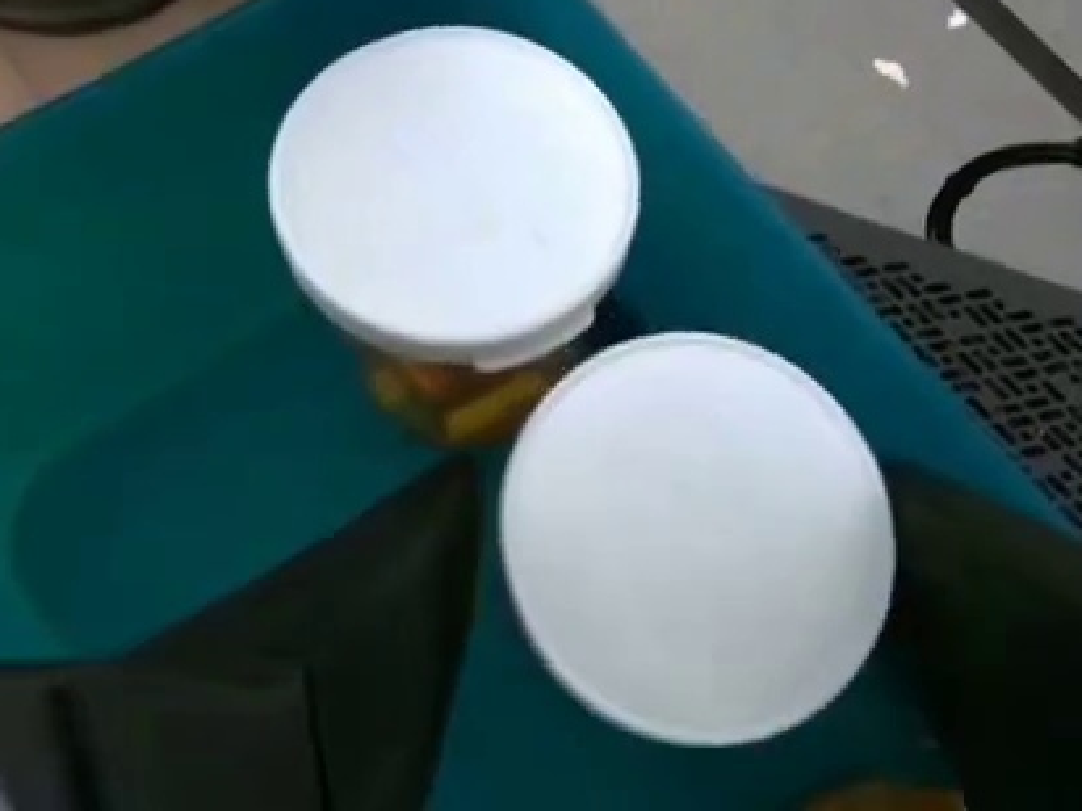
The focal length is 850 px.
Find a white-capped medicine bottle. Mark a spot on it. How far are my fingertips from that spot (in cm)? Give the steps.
Where the fingertips would meet: pixel (673, 487), depth ≈ 10.9 cm
White-capped medicine bottle: pixel (697, 528), depth ≈ 8.6 cm
Ahead = object depth - fingertip depth = 8.6 - 10.9 = -2.3 cm
Right of the fingertips ≈ 0.0 cm
Down from the fingertips ≈ 0.0 cm
Distance = √(ahead² + right² + down²) = √((-2.3)² + 0.0² + 0.0²) = 2.3 cm
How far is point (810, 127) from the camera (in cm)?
124.0
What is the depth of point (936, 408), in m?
0.104
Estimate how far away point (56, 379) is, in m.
0.138
